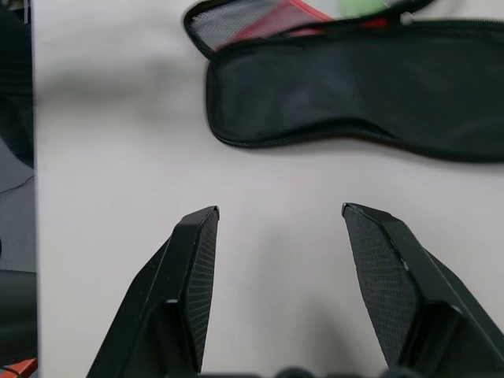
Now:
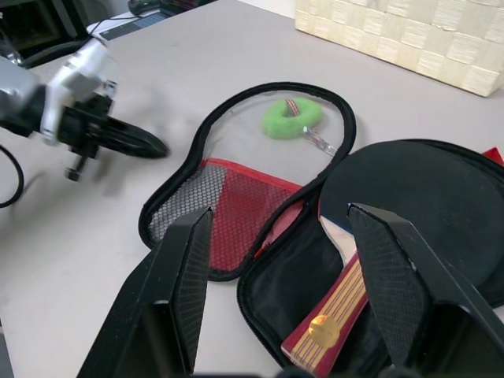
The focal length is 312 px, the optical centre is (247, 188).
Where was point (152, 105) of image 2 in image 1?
out of view
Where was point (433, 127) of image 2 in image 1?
out of view
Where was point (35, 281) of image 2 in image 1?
[84, 135]
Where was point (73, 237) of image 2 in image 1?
[132, 102]
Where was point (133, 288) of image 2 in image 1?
on the gripper
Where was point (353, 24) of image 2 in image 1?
out of view
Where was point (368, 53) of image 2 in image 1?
out of view
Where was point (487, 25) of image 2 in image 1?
out of view
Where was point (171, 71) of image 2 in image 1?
out of view
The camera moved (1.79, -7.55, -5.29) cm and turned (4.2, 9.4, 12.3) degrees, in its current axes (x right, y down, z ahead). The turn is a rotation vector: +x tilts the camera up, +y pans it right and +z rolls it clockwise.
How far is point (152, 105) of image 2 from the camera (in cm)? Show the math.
In image 1: out of view, so can't triangulate
Depth: about 44.0 cm
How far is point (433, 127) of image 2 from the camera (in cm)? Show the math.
In image 1: out of view, so can't triangulate
Depth: about 36.2 cm
